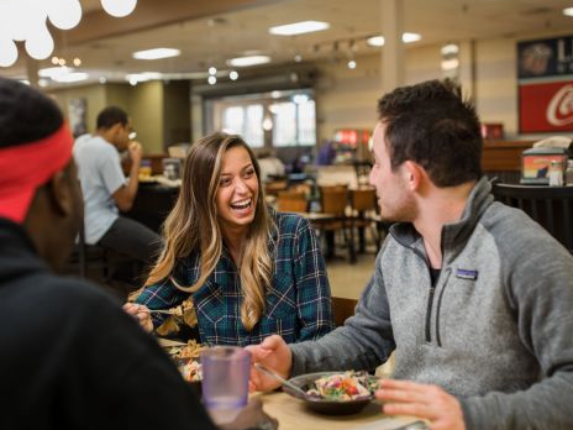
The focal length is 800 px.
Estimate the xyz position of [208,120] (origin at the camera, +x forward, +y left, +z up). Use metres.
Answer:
(20.46, 2.02, 2.43)

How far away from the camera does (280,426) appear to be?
157cm

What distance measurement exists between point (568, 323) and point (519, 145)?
14.0ft

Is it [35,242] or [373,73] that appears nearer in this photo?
[35,242]

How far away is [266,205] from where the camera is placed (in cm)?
265

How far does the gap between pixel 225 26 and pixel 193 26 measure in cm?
51

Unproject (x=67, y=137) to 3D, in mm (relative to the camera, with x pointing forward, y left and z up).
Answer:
(1029, 285, 100)

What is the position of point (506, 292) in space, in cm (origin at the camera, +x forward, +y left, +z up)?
(161, -44, -15)

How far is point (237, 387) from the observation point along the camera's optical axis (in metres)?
1.48

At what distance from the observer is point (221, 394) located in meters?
1.49

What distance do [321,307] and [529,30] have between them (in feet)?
39.9

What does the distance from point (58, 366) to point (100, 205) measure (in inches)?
193

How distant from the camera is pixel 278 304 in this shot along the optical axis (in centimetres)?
250

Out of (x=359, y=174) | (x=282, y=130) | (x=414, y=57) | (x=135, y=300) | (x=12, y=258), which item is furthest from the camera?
(x=282, y=130)

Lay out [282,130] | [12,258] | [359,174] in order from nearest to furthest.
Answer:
[12,258] < [359,174] < [282,130]

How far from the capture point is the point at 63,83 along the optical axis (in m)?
20.1

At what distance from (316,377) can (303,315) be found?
73cm

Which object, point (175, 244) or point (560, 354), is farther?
point (175, 244)

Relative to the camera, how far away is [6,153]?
94 centimetres

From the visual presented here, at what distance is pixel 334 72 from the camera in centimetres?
1733

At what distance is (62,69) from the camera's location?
44.9 ft

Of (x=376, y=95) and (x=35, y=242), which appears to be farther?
(x=376, y=95)

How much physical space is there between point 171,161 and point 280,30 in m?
5.87
